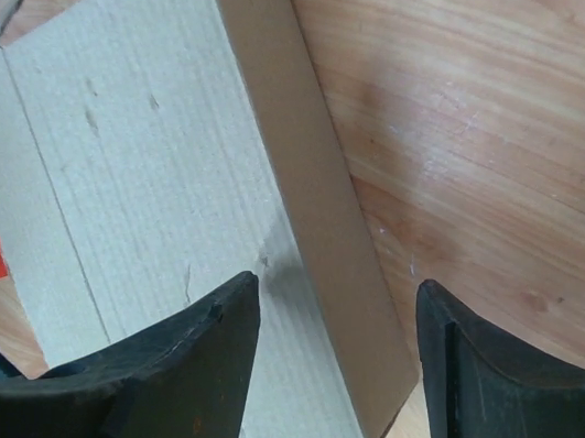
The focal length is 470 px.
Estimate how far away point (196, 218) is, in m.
0.16
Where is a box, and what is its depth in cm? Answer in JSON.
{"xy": [144, 122], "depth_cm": 15.8}
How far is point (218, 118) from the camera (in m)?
0.15
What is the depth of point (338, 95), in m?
0.19
